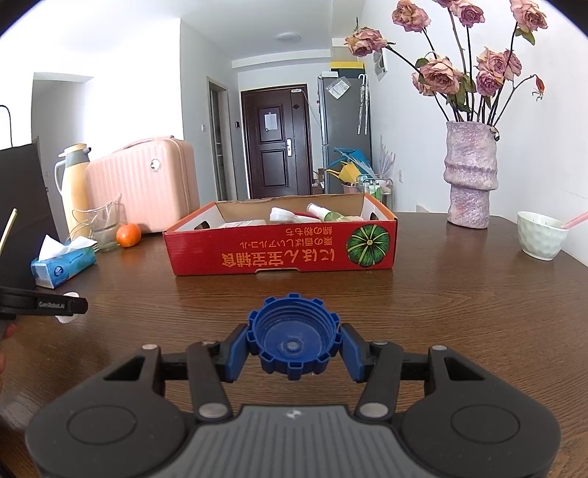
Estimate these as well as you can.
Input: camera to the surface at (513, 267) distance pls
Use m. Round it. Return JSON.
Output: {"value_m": 0.33}
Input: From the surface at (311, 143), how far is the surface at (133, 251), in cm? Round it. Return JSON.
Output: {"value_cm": 446}
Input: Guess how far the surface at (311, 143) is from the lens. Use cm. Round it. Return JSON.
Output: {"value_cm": 442}
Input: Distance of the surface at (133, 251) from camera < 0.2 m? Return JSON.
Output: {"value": false}
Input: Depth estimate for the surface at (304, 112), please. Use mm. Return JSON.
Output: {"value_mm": 4207}
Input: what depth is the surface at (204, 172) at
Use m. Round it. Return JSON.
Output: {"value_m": 3.14}
